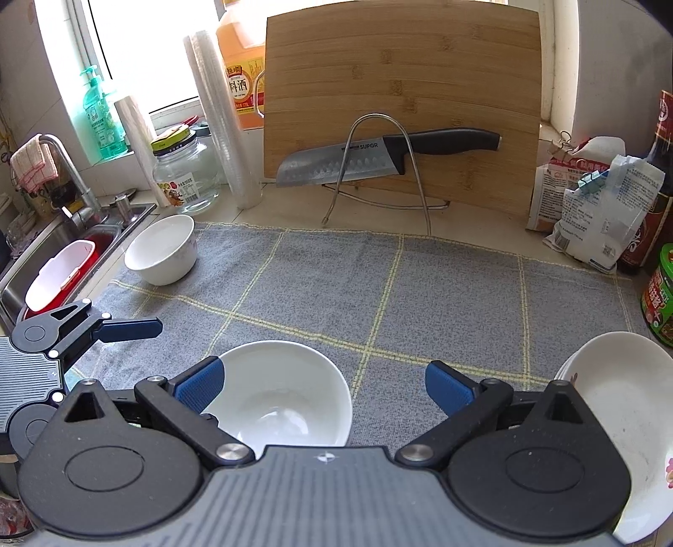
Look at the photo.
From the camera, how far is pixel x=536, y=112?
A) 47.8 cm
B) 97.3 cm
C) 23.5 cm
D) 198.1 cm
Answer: C) 23.5 cm
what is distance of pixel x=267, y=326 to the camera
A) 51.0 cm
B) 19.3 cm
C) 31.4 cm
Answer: C) 31.4 cm
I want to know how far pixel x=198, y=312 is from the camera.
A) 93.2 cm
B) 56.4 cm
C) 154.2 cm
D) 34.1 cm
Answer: D) 34.1 cm
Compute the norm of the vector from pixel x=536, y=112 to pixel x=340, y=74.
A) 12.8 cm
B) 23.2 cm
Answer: B) 23.2 cm
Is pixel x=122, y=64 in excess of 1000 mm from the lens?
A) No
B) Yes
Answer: A) No
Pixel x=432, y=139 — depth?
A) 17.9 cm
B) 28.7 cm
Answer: B) 28.7 cm
